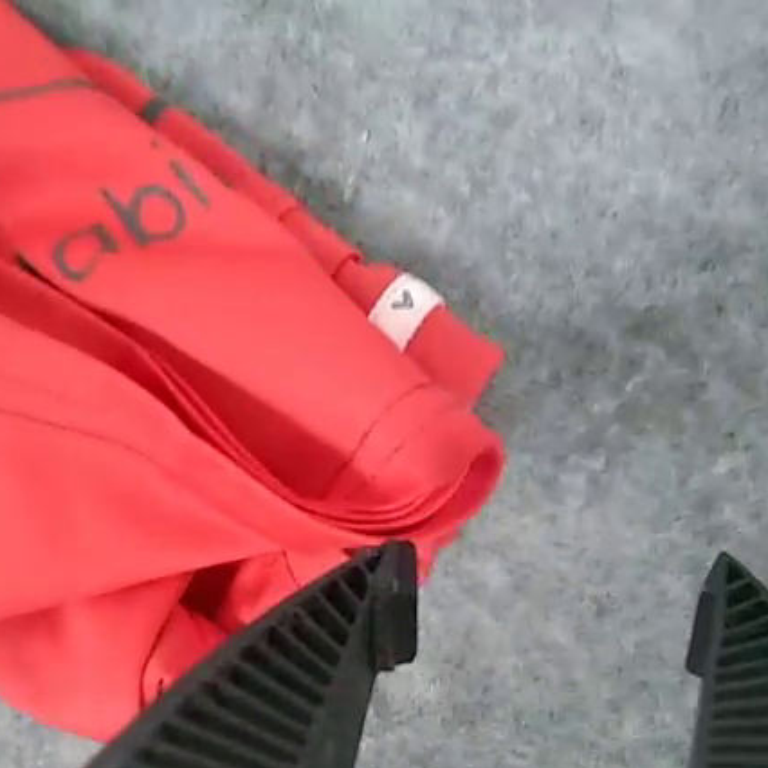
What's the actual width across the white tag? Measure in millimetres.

For the white tag, the width is 14 mm.

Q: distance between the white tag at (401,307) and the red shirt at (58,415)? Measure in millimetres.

The white tag and the red shirt sit about 71 mm from each other.

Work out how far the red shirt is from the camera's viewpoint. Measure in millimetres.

The range from the camera to the red shirt is 155 mm.

